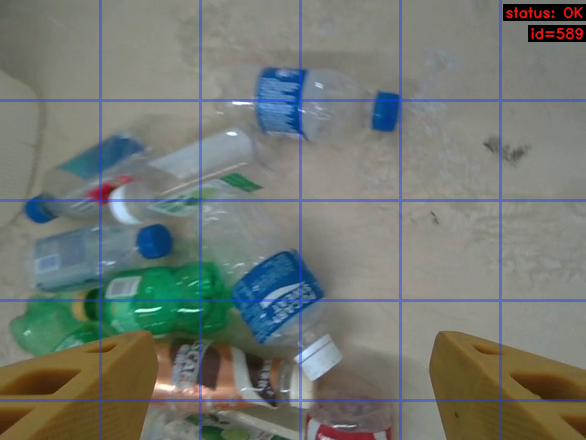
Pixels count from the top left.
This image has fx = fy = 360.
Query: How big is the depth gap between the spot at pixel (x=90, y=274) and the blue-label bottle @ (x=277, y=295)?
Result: The spot at pixel (x=90, y=274) is farther by 0.084 m.
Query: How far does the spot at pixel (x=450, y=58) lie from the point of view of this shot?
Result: It's about 0.301 m away.
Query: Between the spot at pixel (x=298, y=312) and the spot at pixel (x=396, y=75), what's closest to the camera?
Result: The closer one is the spot at pixel (x=298, y=312).
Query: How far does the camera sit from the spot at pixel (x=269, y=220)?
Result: Depth: 0.334 m.
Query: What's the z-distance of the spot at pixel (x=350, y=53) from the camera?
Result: The spot at pixel (x=350, y=53) sits about 0.333 m away.
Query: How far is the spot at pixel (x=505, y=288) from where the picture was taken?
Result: 0.262 m.
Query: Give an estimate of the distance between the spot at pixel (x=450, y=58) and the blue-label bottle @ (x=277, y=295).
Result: Roughly 0.241 m.
